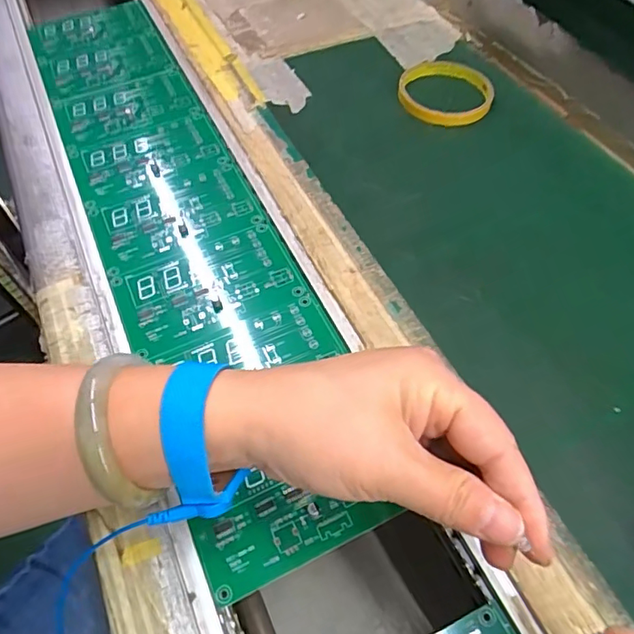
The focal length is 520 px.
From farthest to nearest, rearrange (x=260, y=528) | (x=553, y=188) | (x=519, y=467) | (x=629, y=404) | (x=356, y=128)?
(x=356, y=128) > (x=553, y=188) > (x=629, y=404) > (x=260, y=528) > (x=519, y=467)

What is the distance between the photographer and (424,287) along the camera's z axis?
35.1cm

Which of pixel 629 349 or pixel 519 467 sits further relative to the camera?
pixel 629 349

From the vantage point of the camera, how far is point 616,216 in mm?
386

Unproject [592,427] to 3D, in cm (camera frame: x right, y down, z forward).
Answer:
(15.7, 6.3, 29.5)

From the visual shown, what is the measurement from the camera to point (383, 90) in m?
0.475

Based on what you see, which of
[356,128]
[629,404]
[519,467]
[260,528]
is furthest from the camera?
[356,128]

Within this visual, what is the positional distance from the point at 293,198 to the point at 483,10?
11.03 inches

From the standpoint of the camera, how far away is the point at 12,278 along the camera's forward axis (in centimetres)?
85.9

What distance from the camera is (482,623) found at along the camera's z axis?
9.75 inches

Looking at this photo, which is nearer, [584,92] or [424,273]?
[424,273]

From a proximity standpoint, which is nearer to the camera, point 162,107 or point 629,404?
point 629,404

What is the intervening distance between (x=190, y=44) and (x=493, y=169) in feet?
1.079

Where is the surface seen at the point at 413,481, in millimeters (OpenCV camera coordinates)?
(35, 59, 188)

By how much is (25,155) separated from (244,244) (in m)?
0.218

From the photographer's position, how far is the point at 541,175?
411 mm

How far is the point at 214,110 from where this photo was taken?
0.472 meters

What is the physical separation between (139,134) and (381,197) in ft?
0.744

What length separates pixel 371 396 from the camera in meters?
0.196

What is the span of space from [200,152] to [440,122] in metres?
0.209

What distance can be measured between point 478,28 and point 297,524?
0.482 m

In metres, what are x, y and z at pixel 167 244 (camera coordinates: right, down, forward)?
(-0.110, -0.054, 0.384)

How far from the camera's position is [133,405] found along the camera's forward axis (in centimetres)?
21.3
